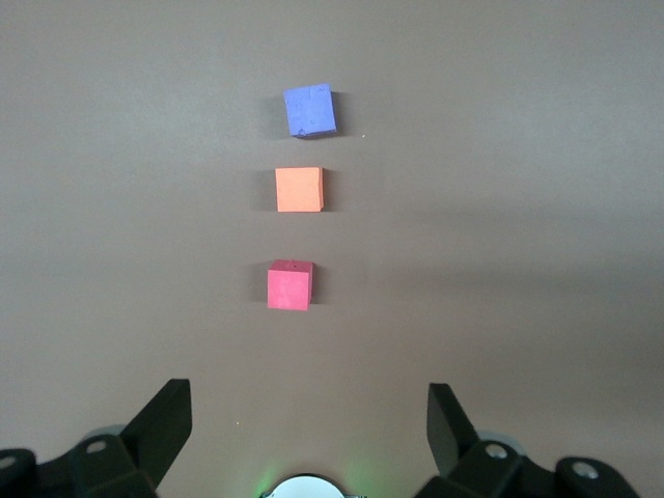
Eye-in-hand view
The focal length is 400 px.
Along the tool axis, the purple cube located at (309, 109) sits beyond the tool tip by 0.388 meters.
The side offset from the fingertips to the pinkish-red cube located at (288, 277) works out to 0.057 meters to the left.
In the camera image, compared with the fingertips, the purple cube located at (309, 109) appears higher.
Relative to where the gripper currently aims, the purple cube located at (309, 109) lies 0.024 meters to the left and 0.220 meters up.
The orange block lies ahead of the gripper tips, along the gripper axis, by 0.396 meters.
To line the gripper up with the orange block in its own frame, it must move 0.122 meters up.
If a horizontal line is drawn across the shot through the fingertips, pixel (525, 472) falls below it.
